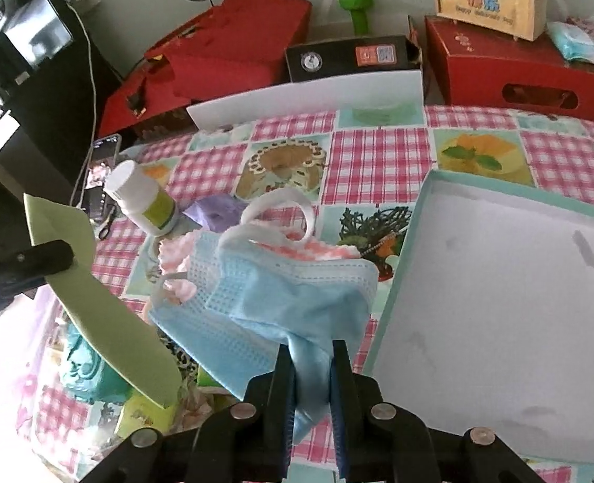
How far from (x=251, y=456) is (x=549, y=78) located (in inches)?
23.30

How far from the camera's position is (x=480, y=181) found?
27.1 cm

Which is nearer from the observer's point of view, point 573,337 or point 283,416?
point 283,416

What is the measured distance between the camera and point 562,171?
10.81 inches

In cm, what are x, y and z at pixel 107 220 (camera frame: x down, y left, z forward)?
(-3.9, 31.2, 46.8)

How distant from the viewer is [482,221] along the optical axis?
272 millimetres

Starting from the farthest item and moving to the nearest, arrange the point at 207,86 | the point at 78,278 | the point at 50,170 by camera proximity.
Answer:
the point at 50,170 → the point at 207,86 → the point at 78,278

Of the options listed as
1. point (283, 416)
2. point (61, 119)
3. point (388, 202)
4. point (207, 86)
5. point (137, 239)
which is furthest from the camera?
point (61, 119)

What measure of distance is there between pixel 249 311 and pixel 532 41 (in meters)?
0.646

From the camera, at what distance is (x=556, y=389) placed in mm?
169

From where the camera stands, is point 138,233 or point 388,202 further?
point 138,233

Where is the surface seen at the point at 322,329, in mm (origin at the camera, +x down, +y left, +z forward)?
(30, -9, 107)

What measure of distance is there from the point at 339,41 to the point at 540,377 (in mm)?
469

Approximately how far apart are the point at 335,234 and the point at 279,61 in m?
0.309

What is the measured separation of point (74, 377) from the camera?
216 mm

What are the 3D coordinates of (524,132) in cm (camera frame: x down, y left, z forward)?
(-14.4, -28.5, 31.8)

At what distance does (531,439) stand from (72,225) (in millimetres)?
365

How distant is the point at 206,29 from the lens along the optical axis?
1.636 ft

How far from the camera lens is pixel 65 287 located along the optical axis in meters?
0.148

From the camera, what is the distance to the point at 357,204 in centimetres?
33.2

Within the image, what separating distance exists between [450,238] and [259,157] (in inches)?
10.45

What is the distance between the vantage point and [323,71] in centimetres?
43.4
